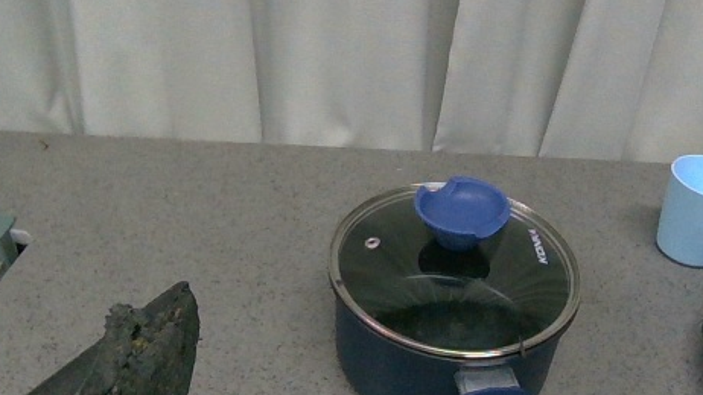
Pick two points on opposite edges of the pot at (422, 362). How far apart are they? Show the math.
True size ≈ 13.2 cm
Edge pixels: (347, 378), (549, 360)
Size in the image = √((549 - 347)² + (378 - 360)²) = 203 px
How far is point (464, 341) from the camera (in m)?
0.349
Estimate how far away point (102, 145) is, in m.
0.679
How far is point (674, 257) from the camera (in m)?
0.566
